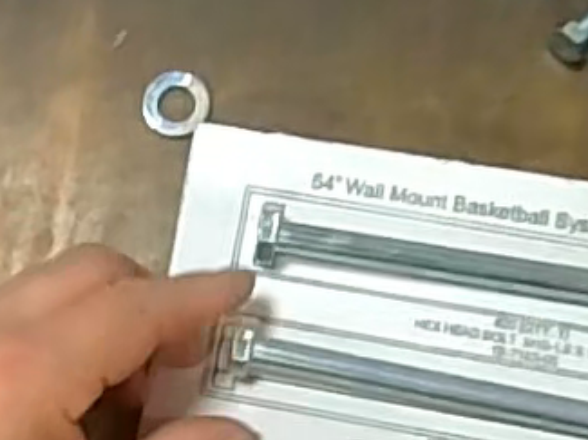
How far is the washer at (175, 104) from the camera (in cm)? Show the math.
Opposite edges: (140, 105), (210, 105)
True size ≈ 2.4 cm
Size in the image = 210 - 140 = 70 px
Focal length ≈ 1060 px
Distance from the camera = focal length × true size / size in the image = 1060 × 2.4 / 70 = 36.3 cm
